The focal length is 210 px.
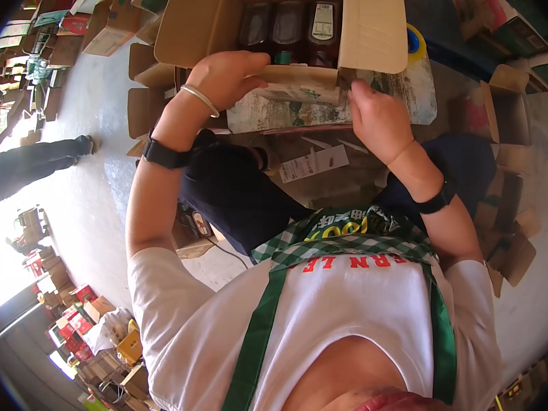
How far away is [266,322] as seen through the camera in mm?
181

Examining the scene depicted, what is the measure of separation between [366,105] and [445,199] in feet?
0.511

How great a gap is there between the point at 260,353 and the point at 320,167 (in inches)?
26.70

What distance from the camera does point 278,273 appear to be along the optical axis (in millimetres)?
245

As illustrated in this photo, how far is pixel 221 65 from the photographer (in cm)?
19.8

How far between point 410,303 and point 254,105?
55.5 centimetres

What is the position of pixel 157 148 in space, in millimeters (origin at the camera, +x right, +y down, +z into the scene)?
(-134, -64, 211)

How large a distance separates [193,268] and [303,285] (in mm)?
1090

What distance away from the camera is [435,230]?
23.0 centimetres

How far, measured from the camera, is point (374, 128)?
212mm

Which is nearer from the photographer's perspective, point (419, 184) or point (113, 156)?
point (419, 184)

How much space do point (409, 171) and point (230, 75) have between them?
240mm

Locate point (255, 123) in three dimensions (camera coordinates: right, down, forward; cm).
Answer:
(-5.0, -22.5, 55.0)

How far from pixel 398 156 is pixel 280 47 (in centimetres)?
25.2

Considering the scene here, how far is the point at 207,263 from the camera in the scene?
1.054 meters

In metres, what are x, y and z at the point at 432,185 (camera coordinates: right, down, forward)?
(0.199, -0.025, 0.211)

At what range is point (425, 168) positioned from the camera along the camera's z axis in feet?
0.687

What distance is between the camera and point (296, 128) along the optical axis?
532 mm

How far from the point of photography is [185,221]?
716mm

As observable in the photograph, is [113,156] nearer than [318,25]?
No
